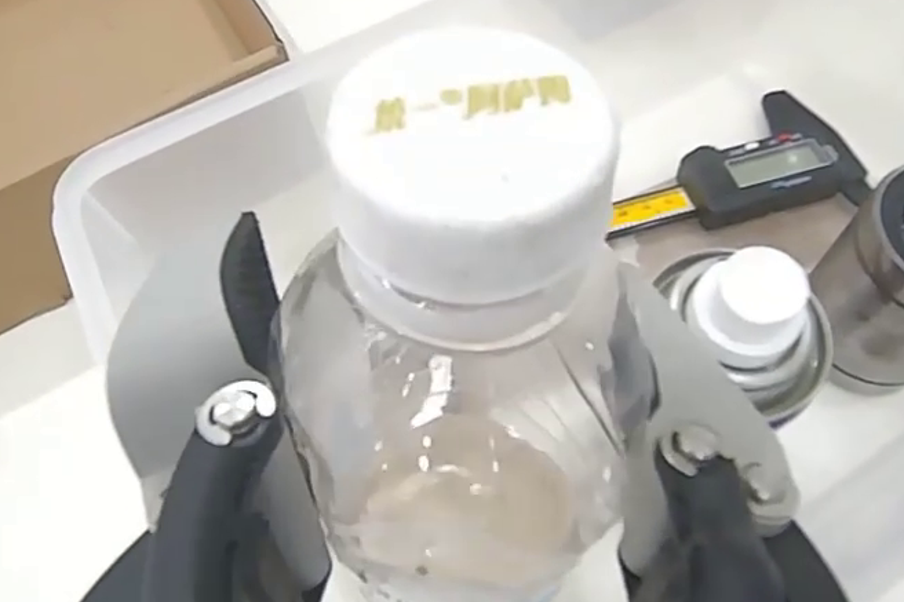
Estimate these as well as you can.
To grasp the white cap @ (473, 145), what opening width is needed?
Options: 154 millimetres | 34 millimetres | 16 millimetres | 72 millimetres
34 millimetres
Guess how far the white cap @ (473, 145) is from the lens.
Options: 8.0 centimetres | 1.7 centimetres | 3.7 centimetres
8.0 centimetres
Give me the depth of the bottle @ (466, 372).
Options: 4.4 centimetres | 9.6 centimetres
9.6 centimetres
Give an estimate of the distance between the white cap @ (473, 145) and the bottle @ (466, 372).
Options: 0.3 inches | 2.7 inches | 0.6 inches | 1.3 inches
1.3 inches
